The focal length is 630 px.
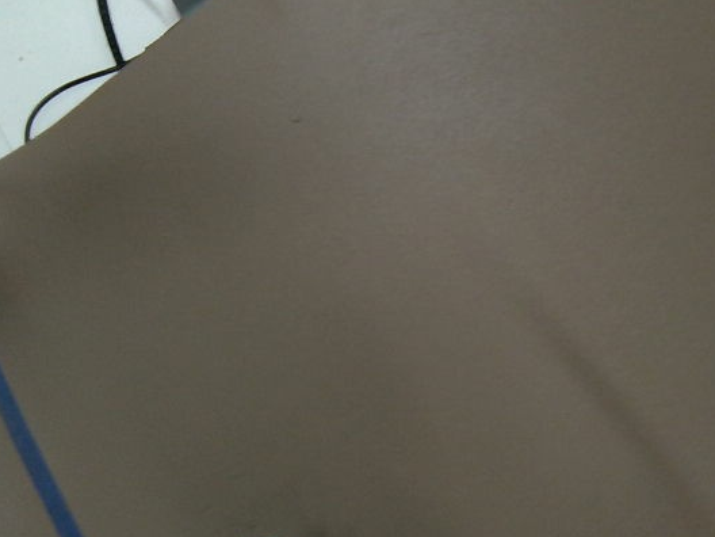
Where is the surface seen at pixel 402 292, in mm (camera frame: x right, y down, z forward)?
(19, 10, 264)

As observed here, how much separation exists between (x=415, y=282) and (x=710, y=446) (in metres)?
0.127

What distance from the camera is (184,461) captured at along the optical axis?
271 millimetres

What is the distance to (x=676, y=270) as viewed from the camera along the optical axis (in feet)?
0.792

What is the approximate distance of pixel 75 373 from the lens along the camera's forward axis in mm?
290

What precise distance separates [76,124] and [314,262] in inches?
5.65

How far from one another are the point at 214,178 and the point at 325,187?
0.054 m

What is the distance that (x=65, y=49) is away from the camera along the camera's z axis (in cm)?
45.1

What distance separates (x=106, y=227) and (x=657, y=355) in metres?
0.248

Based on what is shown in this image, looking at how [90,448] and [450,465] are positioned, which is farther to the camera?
[90,448]

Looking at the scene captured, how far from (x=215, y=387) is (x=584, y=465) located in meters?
0.155

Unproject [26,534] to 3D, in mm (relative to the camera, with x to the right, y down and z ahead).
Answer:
(-150, 121, 281)

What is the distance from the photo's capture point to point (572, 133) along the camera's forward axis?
0.260m

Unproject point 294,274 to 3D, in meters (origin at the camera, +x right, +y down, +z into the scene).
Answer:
(-0.028, 0.003, 0.276)

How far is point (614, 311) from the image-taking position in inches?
9.59

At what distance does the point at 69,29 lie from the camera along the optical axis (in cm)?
45.3

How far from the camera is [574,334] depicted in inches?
9.65

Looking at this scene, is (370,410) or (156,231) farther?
(156,231)

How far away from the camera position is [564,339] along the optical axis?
24.6cm

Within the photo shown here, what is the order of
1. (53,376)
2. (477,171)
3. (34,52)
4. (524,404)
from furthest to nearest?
(34,52), (53,376), (477,171), (524,404)

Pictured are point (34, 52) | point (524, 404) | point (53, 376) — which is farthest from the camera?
point (34, 52)

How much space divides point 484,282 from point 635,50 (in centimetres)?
11.5

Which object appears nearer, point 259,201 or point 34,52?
point 259,201
